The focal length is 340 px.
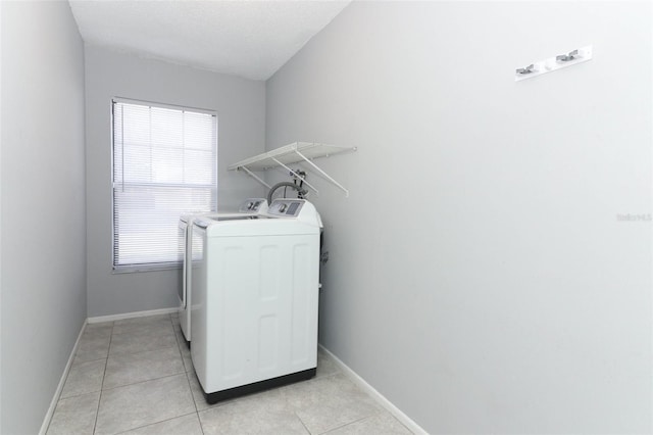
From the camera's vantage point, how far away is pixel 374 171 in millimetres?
2180

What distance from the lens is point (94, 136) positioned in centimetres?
330

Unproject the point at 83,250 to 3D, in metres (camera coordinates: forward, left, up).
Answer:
(3.15, 2.23, -0.30)

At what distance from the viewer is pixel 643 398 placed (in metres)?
1.04

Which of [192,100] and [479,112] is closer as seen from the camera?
[479,112]

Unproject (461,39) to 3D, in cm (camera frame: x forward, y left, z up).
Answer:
(160, -63, 83)

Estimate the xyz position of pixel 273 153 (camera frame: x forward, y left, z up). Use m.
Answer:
(2.41, 0.37, 0.45)

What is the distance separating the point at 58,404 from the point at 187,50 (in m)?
2.94

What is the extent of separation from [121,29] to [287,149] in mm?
1967

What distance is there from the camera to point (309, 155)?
279 cm

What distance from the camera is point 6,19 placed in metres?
1.32

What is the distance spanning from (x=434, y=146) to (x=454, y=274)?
643 mm

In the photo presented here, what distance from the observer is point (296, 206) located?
96.7 inches

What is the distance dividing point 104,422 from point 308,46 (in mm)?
3049

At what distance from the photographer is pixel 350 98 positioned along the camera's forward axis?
2.43 metres

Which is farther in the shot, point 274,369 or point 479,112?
point 274,369

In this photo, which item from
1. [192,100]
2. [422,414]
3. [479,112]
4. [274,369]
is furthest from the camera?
[192,100]

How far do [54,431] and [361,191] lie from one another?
2184 millimetres

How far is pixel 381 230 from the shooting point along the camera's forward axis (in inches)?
84.4

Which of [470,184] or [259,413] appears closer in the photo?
[470,184]

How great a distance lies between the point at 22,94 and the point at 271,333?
70.3 inches

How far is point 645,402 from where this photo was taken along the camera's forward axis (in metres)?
1.03

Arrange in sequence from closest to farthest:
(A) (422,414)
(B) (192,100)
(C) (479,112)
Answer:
(C) (479,112), (A) (422,414), (B) (192,100)
